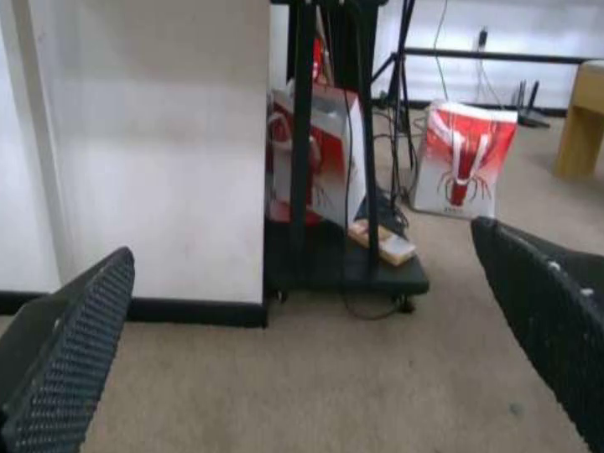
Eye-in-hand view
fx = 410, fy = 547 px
Would you say the point at [547, 137] sits under 1 metre away from the camera? (Y/N) N
Would you say the point at [283, 117] sits under 0.8 metres away from the camera? (Y/N) N
Would you say the point at [343, 382] sits under 2 metres away from the camera? (Y/N) Y
Would you say the point at [482, 404] sits under 1 metre away from the camera? (Y/N) Y
Would you say the point at [351, 287] sits under 0.64 metres away from the camera? (Y/N) N
Would you say the point at [110, 46] sits under 0.4 metres away from the camera? (Y/N) N
Where along the depth axis is the point at [86, 230], counting from the camera? Roughly is fine. Use a full sentence. In camera coordinates, the point at [86, 230] has a depth of 0.87 metres.
What's the 3D distance the point at [547, 137] to the point at [351, 287]? Roughly is fine. Use a full sentence. The vector from the point at [547, 137] to the point at [351, 287] has a length of 2.17 metres.
